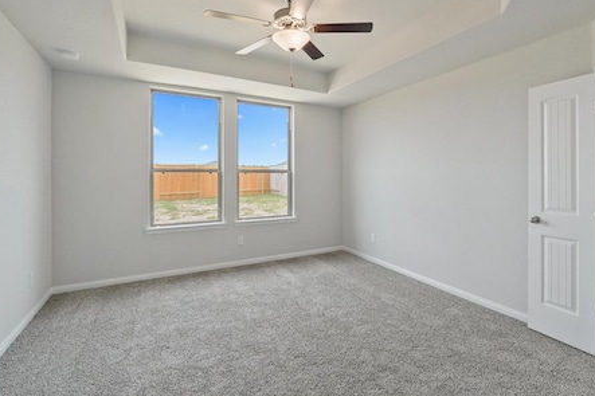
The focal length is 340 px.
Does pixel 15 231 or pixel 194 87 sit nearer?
pixel 15 231

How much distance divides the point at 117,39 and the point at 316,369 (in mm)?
3070

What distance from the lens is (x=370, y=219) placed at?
4.97 meters

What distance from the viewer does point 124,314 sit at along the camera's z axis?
337 cm

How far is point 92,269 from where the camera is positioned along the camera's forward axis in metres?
4.16

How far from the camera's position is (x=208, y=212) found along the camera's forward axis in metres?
4.84

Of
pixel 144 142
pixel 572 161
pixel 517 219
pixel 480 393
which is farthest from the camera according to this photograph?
pixel 144 142

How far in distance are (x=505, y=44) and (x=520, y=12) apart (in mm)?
614

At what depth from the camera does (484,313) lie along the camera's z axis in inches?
120

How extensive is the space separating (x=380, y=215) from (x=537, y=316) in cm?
234

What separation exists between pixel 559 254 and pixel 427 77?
229cm

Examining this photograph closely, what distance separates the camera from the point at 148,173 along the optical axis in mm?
4383

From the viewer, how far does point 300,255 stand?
17.4ft

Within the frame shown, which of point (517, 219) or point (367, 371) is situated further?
point (517, 219)

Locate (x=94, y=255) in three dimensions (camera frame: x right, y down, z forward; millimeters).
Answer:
(-2275, 637, 4158)

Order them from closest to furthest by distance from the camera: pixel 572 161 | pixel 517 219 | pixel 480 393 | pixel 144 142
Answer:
pixel 480 393 → pixel 572 161 → pixel 517 219 → pixel 144 142

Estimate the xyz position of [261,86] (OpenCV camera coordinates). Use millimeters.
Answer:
(-440, -1455, 4321)

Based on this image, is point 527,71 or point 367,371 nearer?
point 367,371

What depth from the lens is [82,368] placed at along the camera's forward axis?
252 centimetres

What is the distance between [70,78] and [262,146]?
7.80 ft

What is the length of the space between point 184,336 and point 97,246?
1.94m

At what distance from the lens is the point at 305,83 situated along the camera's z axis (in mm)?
4498

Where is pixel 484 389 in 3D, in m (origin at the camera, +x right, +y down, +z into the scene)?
(1.15, 1.16, 2.01)
